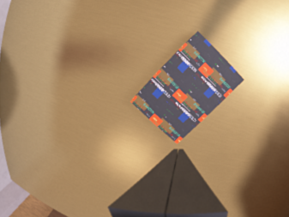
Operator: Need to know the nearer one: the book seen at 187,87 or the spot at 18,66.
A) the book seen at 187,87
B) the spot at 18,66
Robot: A
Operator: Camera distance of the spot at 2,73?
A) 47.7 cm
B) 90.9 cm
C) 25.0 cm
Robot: A
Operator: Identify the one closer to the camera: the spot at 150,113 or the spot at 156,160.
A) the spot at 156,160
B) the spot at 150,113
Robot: B
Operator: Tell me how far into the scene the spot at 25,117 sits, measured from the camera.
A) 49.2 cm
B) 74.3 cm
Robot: A
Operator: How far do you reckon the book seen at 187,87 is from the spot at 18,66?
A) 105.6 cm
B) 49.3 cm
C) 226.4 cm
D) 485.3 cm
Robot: B
